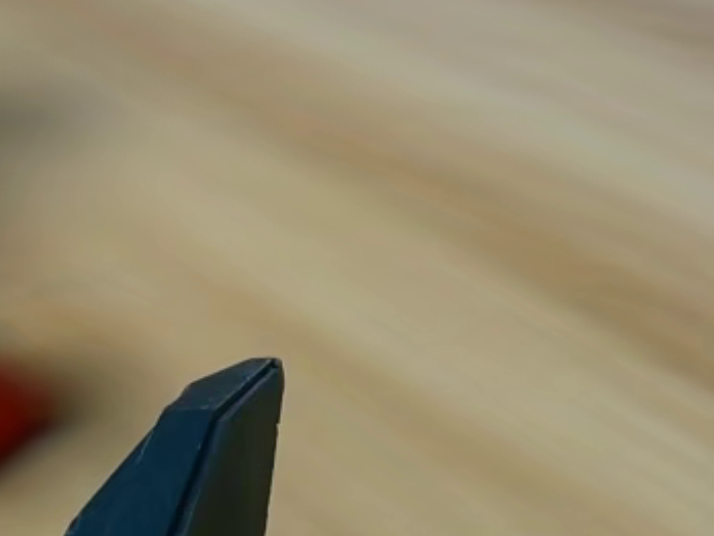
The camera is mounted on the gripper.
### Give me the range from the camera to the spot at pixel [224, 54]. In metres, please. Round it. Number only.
0.43

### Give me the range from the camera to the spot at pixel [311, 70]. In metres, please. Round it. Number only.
0.41

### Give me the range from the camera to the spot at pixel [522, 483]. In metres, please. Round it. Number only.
0.22

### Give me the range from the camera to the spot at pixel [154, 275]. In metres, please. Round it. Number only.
0.31

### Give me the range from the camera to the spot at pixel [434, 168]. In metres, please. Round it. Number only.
0.34

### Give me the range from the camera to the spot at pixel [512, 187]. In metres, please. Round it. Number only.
0.32

